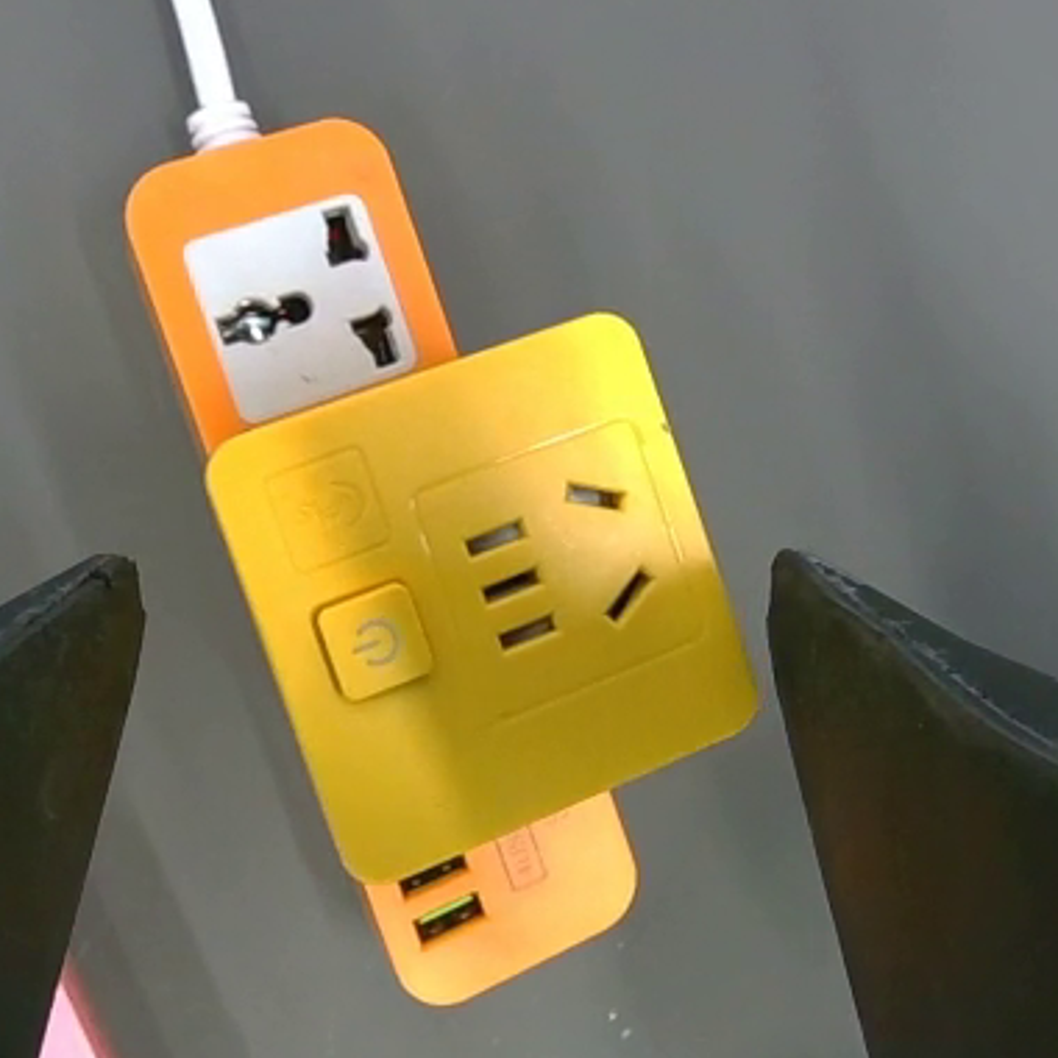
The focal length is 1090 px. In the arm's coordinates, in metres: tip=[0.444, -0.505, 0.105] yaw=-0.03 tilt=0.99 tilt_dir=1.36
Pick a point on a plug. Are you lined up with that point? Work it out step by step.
Plug: at (469, 544)
Going straight down, the gripper lands at: (449, 581)
Offset right in the picture ≈ -0.001 m
Offset up in the picture ≈ 0.005 m
Picture right, in the arm's axes = (cos(yaw), sin(yaw)) = (cos(-0.03), sin(-0.03)) = (1.000, -0.030)
Picture up, in the arm's axes = (-sin(yaw), cos(yaw)) = (0.030, 1.000)
Move = offset right × picture right + offset up × picture up = -0.001 × (1.000, -0.030) + 0.005 × (0.030, 1.000) = (-0.001, 0.005) m
New position = tip + move = (0.444, -0.505) + (-0.001, 0.005) = (0.443, -0.500) m
Distance to move = √((-0.001)² + 0.005²) = 0.005 m
Lined up (within 0.02 m)? 0.005 < 0.02, so yes
